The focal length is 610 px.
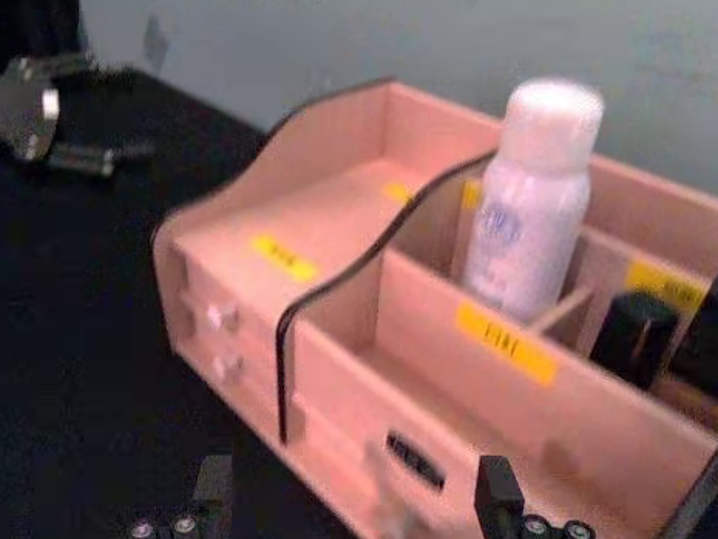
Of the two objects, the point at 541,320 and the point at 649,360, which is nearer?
the point at 649,360

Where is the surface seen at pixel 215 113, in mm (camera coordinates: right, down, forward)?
(-171, -186, 720)

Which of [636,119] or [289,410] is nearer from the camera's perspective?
[289,410]

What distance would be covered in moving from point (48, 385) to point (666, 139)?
16.04 inches

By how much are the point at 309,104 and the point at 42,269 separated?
0.244 metres

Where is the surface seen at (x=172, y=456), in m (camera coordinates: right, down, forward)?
(-0.100, 0.100, 0.316)

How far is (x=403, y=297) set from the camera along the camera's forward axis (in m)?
0.300

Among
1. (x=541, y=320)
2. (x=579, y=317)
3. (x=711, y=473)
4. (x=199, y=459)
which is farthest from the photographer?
(x=199, y=459)

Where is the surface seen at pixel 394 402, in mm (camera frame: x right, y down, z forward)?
(14, 52, 238)

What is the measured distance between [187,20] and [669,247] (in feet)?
2.014

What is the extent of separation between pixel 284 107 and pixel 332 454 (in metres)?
0.443

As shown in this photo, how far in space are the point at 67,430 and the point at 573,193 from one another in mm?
286

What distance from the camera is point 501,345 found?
0.263 metres

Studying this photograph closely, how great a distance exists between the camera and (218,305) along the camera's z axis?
33.3 cm

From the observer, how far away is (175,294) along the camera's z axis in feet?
1.173

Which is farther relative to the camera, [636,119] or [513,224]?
[636,119]

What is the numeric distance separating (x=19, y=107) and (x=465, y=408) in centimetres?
30.6

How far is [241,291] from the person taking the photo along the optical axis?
304 mm

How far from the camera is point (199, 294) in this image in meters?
0.349

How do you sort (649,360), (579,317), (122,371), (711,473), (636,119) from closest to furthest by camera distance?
1. (711,473)
2. (649,360)
3. (579,317)
4. (122,371)
5. (636,119)

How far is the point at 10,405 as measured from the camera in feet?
1.111

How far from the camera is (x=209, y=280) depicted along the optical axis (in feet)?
1.073

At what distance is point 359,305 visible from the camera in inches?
12.04
